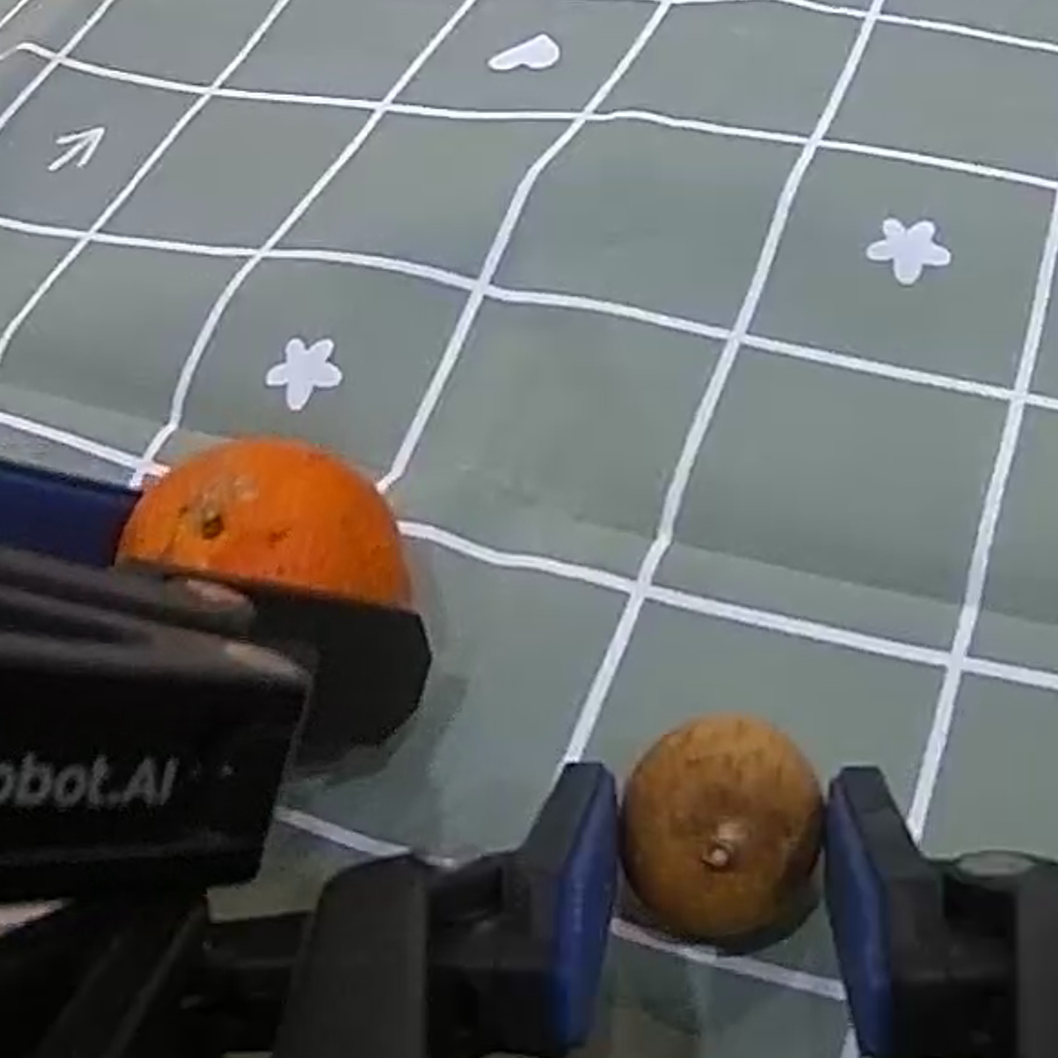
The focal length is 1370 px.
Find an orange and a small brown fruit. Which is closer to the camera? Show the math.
Orange: at (246, 509), depth ≈ 17.2 cm
Small brown fruit: at (720, 806), depth ≈ 14.5 cm
Depths: 14.5 < 17.2
Closer to the camera: small brown fruit
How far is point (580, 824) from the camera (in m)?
0.119
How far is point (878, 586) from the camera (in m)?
0.199
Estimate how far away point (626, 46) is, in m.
0.284
